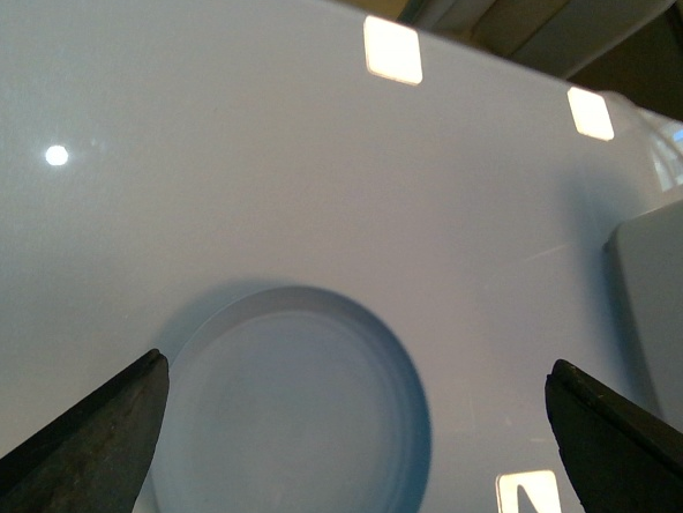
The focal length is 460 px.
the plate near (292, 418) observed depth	0.319 meters
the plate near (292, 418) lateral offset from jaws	left: 0.023 meters
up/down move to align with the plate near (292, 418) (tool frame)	down: 0.177 meters
